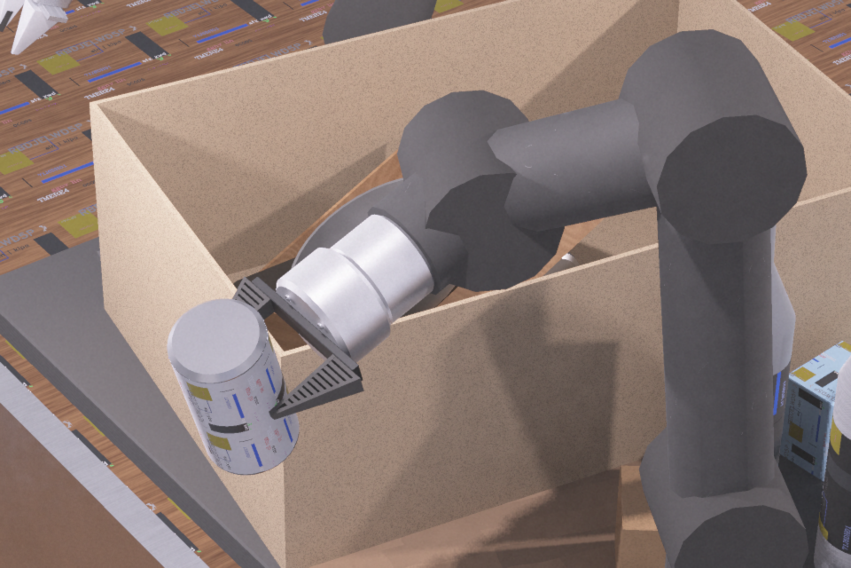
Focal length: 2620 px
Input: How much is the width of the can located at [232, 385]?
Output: 0.06 m
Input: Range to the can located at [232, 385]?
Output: 1.68 m
